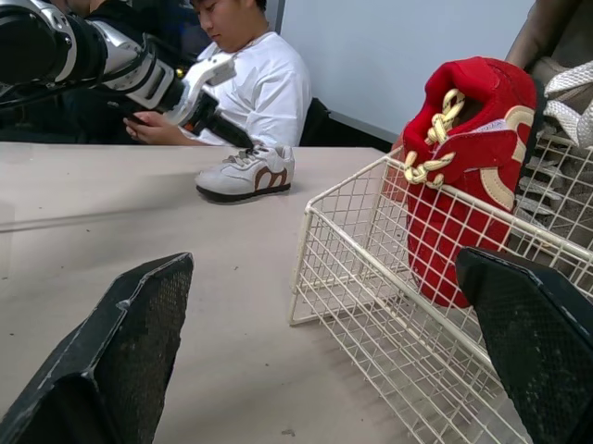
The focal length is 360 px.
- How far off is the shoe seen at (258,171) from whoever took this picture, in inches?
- Close to 19.3 in.
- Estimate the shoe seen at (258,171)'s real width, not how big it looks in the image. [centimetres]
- Around 6.4 cm across.
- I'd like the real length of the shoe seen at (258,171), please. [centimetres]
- close to 14.2 cm
